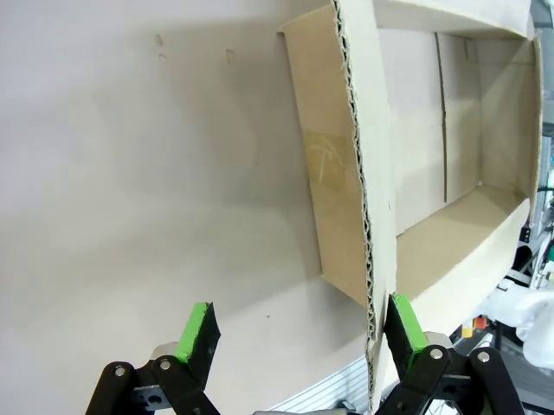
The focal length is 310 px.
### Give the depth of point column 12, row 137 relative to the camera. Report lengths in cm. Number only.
16.1

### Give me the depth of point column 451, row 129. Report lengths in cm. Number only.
37.6

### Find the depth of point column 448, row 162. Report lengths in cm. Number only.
39.0

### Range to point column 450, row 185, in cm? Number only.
40.5

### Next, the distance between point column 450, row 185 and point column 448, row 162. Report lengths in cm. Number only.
3.5

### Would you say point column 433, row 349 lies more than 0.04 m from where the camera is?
yes

